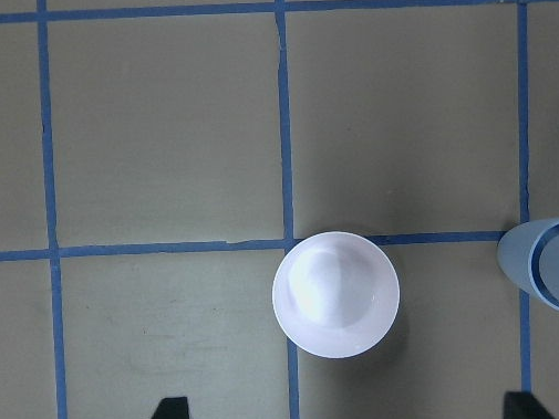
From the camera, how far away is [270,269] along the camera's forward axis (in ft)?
1.726

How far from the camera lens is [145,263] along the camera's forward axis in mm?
532

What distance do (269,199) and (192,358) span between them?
183mm

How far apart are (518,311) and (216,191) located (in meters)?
0.333

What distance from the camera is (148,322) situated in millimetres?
533

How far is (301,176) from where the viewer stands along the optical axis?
0.523 metres

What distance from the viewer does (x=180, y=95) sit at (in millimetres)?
528

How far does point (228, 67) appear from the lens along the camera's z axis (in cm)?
52.5

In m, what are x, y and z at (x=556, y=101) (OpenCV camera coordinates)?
(0.280, -0.110, 0.509)

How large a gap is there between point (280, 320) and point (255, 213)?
0.111 metres

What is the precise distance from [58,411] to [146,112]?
32.4cm

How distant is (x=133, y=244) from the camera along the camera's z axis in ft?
1.745

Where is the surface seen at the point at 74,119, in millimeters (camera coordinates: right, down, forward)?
(-207, -91, 533)

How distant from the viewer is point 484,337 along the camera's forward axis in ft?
1.695

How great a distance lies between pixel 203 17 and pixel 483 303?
1.336ft

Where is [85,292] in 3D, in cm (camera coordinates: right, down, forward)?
(-19.9, 8.6, 53.5)

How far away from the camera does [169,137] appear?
1.735ft

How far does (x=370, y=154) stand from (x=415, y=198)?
0.212 feet
